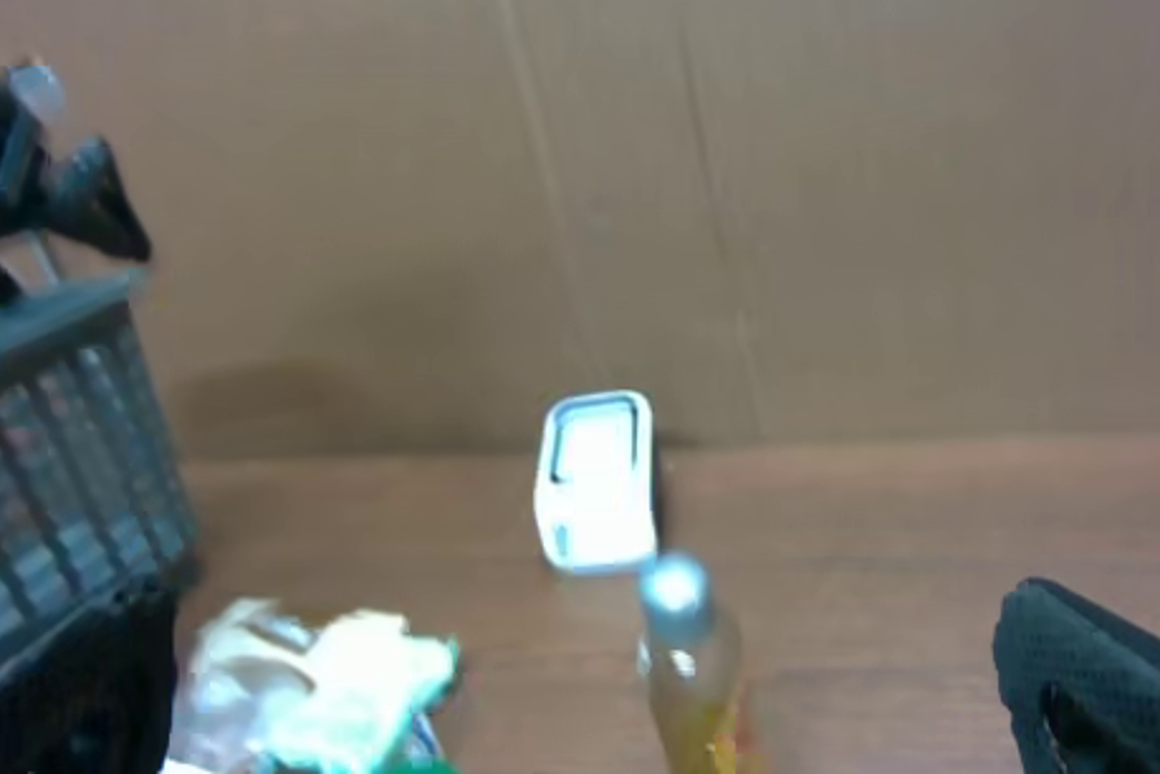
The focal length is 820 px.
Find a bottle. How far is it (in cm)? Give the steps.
Pixel: (691, 651)
Edges: (646, 675), (741, 659)
Span in pixels = sqrt((741 - 646)^2 + (675 - 659)^2) = 96 px
Physical span ≈ 4.2 cm
Distance = focal length * physical span / span in pixels = 820 * 4.2 / 96 = 35.9 cm
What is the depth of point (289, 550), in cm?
76.4
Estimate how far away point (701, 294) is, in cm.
70.8
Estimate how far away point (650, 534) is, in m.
0.612
